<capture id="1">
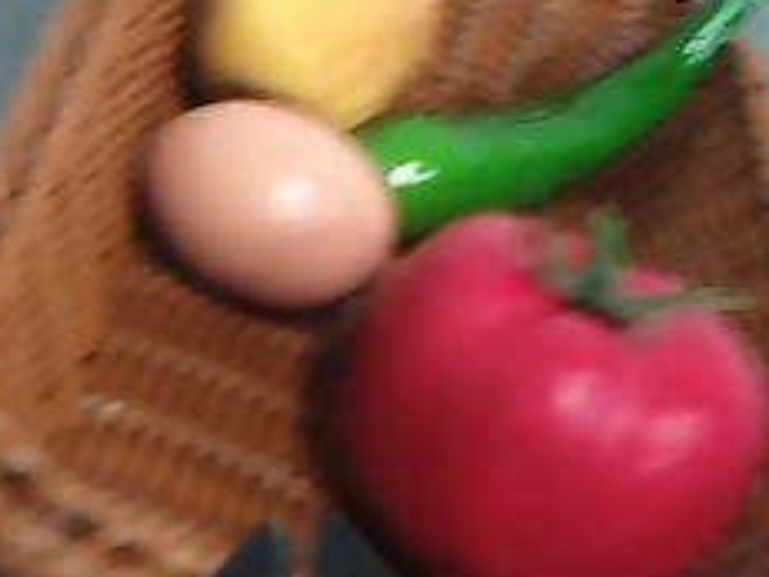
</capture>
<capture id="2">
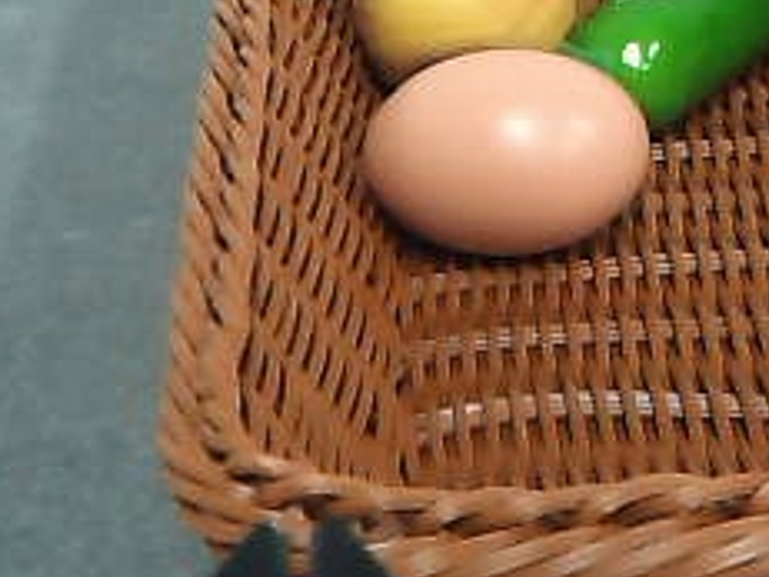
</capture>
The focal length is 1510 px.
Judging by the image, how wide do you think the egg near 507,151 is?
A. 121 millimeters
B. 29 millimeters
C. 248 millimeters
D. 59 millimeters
D
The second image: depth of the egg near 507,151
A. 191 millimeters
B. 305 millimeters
B
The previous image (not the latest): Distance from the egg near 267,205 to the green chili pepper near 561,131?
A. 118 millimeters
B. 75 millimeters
A
